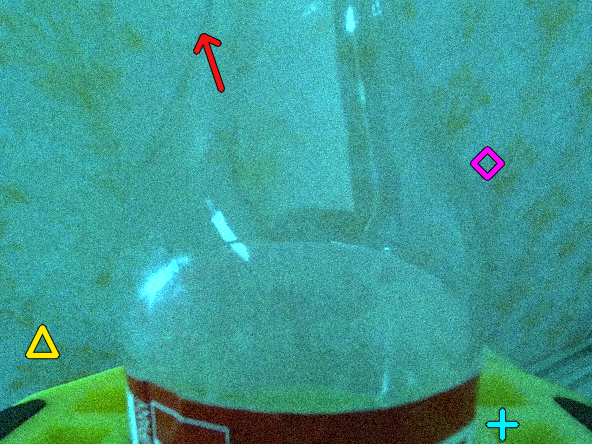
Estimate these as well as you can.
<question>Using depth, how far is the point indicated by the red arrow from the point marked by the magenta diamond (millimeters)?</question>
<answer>Around 229 mm, point to point.</answer>
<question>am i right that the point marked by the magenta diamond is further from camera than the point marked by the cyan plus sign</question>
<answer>yes</answer>
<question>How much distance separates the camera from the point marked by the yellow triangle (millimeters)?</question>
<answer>214 mm or so.</answer>
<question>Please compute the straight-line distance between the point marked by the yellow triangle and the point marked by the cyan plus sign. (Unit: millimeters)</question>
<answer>My estimate is 243 mm.</answer>
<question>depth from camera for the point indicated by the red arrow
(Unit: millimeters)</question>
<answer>About 163 mm from the camera.</answer>
